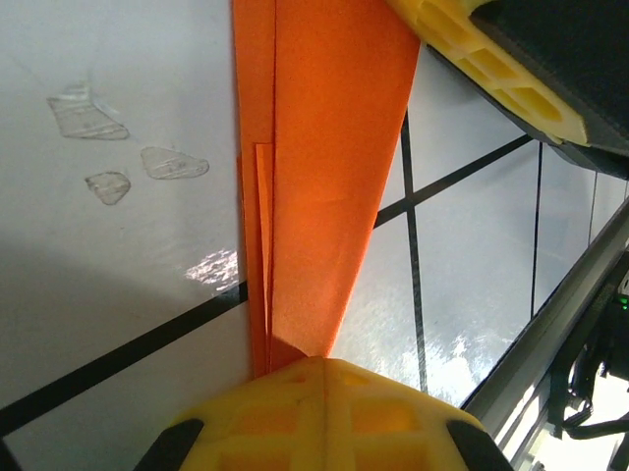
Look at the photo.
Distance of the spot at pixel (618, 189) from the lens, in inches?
11.9 inches
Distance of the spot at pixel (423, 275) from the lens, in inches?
4.8 inches
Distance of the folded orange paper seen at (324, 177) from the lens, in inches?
3.3 inches
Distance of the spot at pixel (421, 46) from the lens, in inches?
3.9 inches
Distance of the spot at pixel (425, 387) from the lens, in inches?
5.4 inches
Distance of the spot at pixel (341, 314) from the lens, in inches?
3.8 inches
